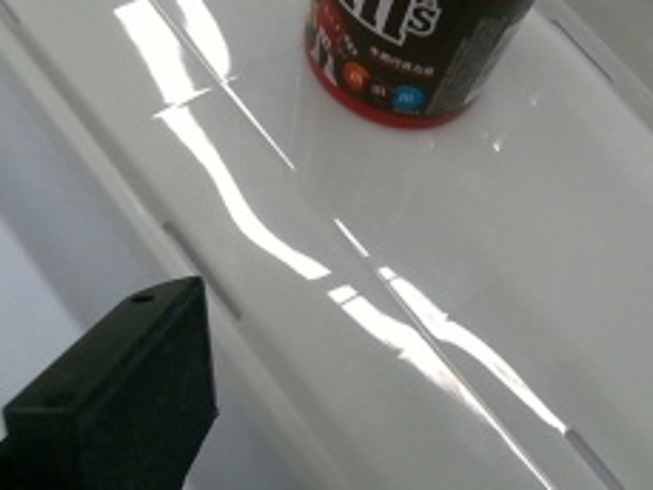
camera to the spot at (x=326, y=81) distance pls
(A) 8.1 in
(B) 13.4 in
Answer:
(A) 8.1 in
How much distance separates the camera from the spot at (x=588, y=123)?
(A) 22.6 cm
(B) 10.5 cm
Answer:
(A) 22.6 cm
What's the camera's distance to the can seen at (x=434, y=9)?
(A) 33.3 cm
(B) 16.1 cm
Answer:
(B) 16.1 cm
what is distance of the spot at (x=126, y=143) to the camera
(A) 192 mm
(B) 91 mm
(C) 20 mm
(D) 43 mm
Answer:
(A) 192 mm
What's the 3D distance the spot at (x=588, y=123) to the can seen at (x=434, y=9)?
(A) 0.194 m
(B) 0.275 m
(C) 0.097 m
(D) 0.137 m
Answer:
(C) 0.097 m
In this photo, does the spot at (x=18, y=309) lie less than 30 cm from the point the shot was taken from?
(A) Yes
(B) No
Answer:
(A) Yes
